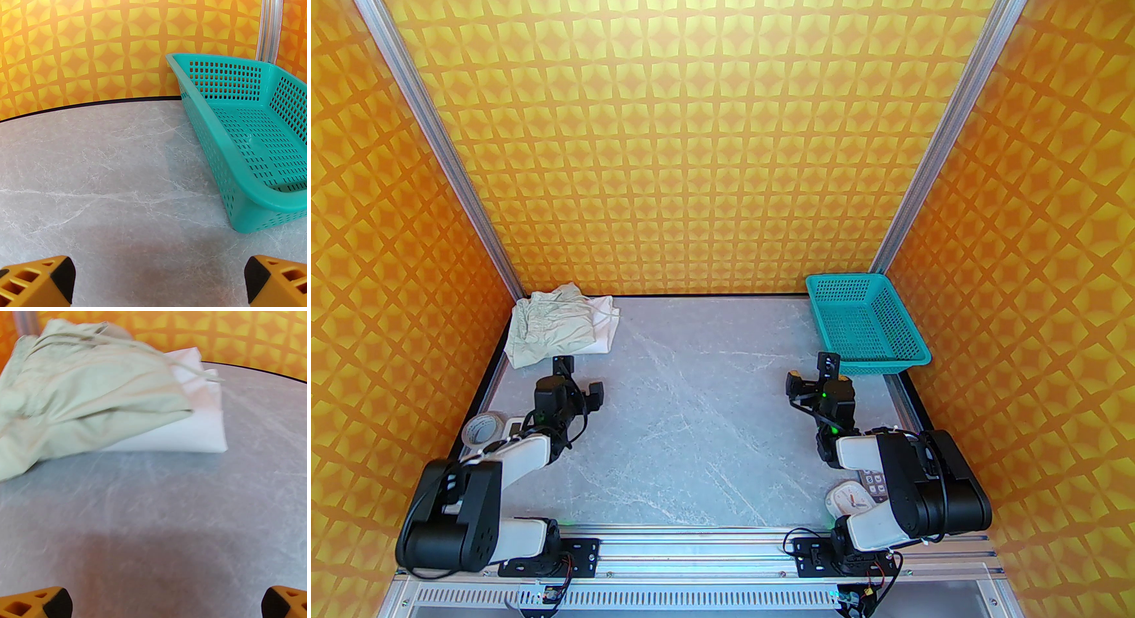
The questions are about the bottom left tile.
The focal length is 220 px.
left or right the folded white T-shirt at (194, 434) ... Right
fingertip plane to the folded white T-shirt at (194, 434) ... 151 mm
